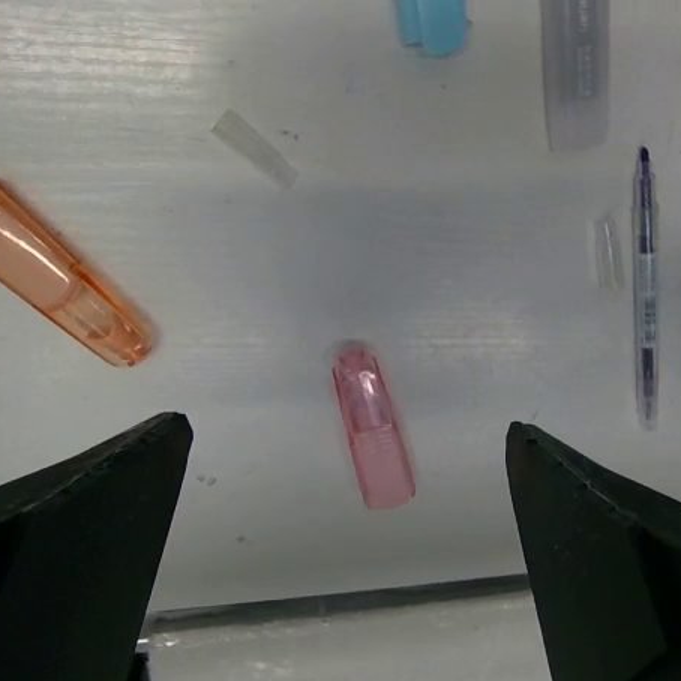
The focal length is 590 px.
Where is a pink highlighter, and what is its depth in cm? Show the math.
Pixel: (374, 425)
Edge pixels: (345, 432), (394, 418)
Size in pixels = sqrt((394 - 345)^2 + (432 - 418)^2) = 51 px
True size: about 2.4 cm
Distance from the camera = focal length * true size / size in pixels = 590 * 2.4 / 51 = 27.8 cm
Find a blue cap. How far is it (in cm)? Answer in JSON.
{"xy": [431, 24], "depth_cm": 20.0}
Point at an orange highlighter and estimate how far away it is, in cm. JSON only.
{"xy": [38, 272], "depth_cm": 21.5}
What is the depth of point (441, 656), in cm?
35.9
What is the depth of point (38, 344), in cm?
23.8
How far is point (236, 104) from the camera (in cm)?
21.3
